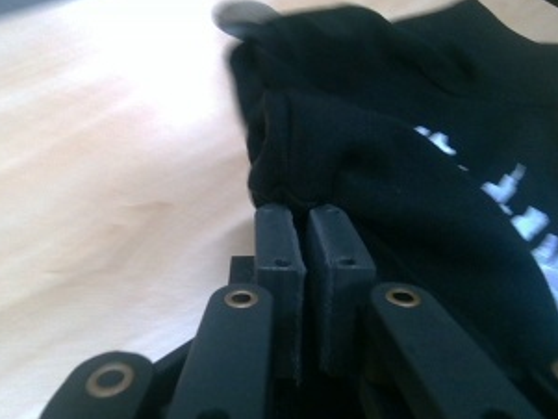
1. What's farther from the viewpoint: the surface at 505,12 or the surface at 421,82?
the surface at 505,12
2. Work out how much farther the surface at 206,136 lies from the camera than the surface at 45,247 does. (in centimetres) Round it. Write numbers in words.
five centimetres
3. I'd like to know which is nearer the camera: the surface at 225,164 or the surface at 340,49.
the surface at 225,164
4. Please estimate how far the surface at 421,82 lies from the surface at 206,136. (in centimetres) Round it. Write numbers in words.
fifteen centimetres
